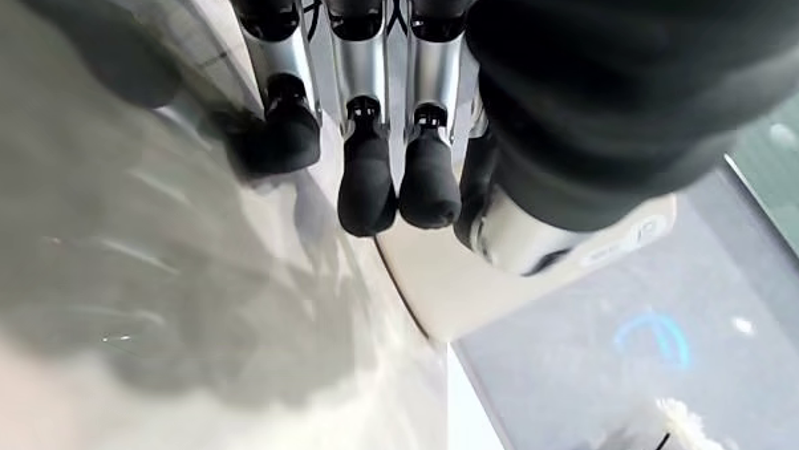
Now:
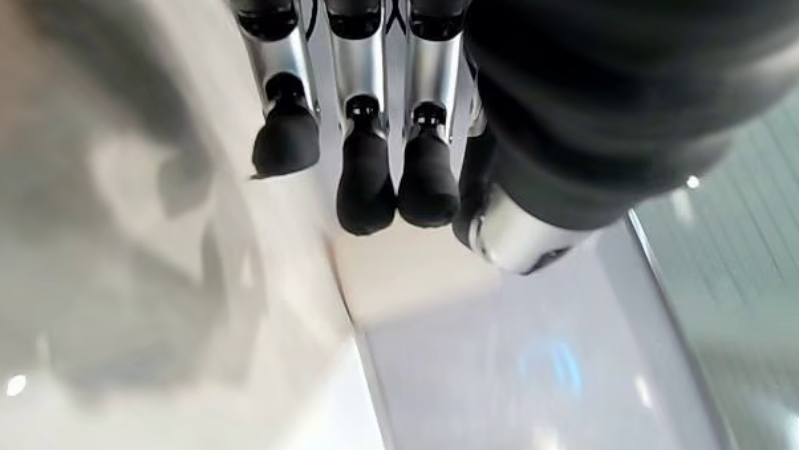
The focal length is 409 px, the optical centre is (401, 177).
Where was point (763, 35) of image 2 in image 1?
on the gripper
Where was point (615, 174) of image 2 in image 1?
on the gripper
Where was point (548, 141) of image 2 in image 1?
on the gripper
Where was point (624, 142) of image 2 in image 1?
on the gripper
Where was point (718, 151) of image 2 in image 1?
on the gripper
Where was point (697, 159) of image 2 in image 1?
on the gripper
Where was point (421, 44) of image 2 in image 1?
on the gripper
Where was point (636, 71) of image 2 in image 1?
on the gripper
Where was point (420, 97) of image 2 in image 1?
on the gripper
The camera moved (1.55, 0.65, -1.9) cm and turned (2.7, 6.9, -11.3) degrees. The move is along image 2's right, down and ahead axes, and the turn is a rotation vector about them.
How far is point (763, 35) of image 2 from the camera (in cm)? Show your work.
In image 1: it moves with the camera, so can't triangulate
Depth by eye ≈ 4.0 cm
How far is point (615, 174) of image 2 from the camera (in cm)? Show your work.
In image 1: it moves with the camera, so can't triangulate
Depth by eye ≈ 5.9 cm
